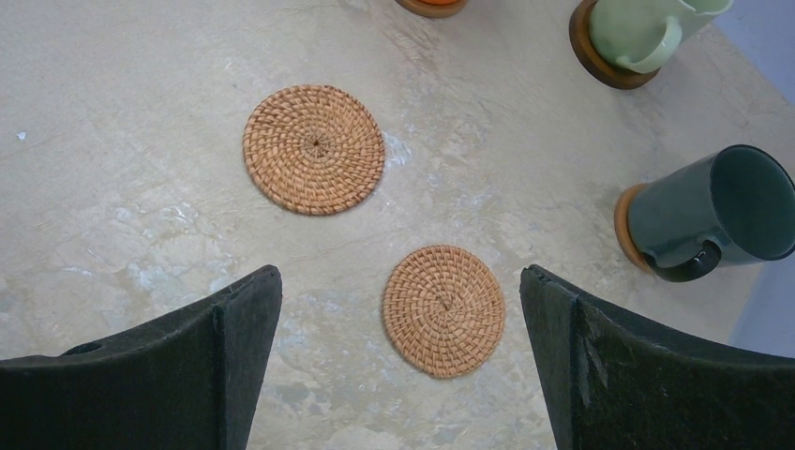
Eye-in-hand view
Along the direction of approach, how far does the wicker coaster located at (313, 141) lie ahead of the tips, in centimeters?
Roughly 16.8 centimeters.
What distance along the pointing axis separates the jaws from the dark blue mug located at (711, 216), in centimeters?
Roughly 10.6 centimeters.
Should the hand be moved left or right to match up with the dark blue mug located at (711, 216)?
Right.
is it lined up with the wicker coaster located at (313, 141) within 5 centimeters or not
No.
